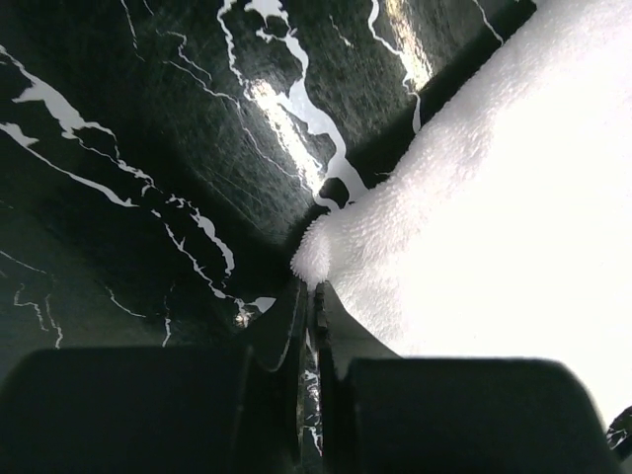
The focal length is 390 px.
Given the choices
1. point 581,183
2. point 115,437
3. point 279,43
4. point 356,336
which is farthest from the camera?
point 581,183

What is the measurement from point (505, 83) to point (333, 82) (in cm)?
7.0

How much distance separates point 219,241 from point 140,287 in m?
0.031

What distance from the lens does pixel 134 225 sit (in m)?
0.123

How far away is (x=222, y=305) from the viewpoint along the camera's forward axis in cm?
14.5

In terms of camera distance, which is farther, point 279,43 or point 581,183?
point 581,183

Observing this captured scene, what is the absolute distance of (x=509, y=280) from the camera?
0.634 feet

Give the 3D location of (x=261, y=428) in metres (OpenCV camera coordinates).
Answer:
(-0.007, 0.024, 0.048)

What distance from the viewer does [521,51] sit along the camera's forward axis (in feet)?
0.479

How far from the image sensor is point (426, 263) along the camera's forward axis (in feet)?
0.546

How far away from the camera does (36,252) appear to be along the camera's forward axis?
0.115 metres

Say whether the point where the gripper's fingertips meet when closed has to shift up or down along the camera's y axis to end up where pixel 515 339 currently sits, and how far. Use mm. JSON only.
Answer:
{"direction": "down", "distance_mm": 37}

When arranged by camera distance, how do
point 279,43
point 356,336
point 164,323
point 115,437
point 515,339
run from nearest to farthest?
point 115,437 < point 356,336 < point 279,43 < point 164,323 < point 515,339

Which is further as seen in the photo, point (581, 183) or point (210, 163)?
point (581, 183)

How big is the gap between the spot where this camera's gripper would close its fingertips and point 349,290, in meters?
0.017

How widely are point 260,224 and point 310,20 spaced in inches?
2.69

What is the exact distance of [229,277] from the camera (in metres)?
0.142

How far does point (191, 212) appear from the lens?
0.419ft

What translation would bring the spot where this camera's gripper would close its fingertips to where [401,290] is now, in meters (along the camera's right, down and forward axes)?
(0.038, 0.003, 0.018)

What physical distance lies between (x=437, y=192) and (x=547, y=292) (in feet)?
0.354

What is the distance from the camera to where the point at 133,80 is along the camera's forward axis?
0.108 metres

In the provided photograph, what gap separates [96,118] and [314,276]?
0.285 ft

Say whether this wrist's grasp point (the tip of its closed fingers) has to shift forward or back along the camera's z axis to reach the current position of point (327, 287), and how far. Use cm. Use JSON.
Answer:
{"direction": "back", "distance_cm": 1.9}

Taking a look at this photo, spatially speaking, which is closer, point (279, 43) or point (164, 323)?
point (279, 43)

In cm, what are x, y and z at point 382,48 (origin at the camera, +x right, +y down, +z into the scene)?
(2.2, -6.5, 13.1)

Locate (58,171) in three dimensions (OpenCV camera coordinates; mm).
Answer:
(-74, -20, 109)

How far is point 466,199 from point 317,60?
3.27 inches
